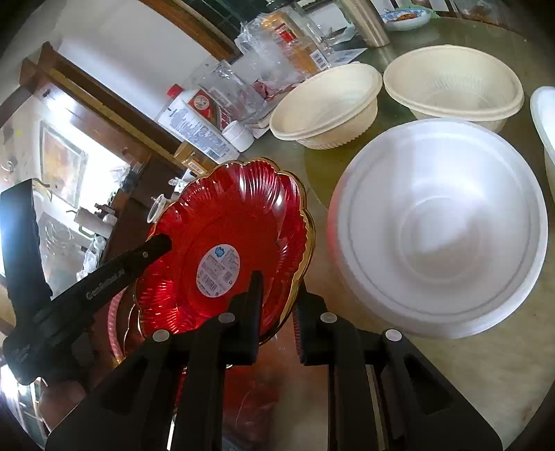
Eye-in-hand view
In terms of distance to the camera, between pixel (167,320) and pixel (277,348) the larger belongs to pixel (277,348).
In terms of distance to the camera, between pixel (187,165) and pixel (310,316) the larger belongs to pixel (187,165).
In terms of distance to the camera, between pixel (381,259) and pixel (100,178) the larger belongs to pixel (100,178).
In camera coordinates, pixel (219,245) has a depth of 18 cm.
